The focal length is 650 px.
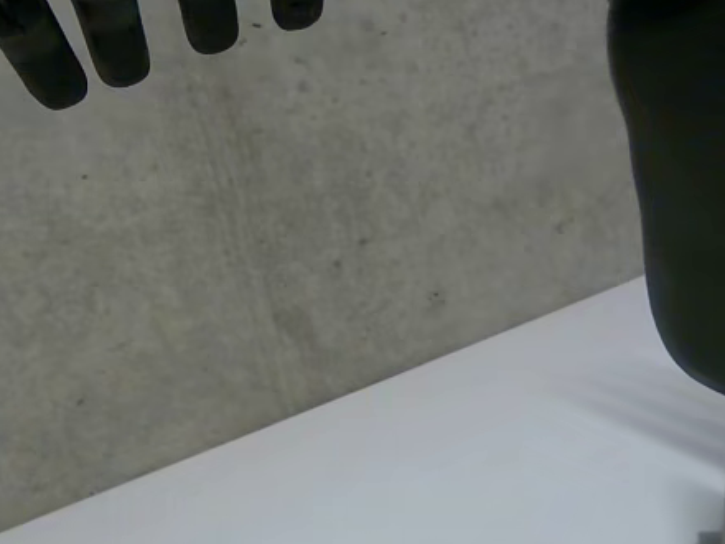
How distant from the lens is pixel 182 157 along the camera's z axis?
65.7 cm

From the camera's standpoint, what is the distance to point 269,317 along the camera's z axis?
0.717m

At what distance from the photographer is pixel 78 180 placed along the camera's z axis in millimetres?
618

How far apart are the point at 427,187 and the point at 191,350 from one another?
0.333m

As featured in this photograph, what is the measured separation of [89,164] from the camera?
620 millimetres

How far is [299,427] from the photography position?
71.1 centimetres

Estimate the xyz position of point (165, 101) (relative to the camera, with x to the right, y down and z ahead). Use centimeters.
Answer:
(-20.1, -17.4, 64.3)

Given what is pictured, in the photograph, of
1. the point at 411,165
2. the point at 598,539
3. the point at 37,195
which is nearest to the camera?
the point at 598,539

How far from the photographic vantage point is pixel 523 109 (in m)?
0.821

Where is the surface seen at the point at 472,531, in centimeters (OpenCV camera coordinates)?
(8.1, 19.4, 48.9)

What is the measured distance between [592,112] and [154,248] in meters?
0.586

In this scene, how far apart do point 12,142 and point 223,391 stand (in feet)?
1.091

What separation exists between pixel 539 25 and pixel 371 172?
0.293m

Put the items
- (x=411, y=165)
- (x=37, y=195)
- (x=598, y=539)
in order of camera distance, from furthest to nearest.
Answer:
(x=411, y=165) → (x=37, y=195) → (x=598, y=539)

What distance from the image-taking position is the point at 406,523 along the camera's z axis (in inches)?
20.23

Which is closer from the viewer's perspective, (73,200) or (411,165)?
(73,200)

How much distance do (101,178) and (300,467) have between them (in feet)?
1.137

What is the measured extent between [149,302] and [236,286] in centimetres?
9.4

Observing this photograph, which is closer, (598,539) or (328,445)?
(598,539)

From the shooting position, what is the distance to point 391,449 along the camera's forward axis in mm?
624

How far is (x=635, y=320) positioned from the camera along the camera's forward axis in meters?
0.790

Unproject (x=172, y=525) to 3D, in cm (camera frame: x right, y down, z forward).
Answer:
(-17.3, 23.0, 57.6)
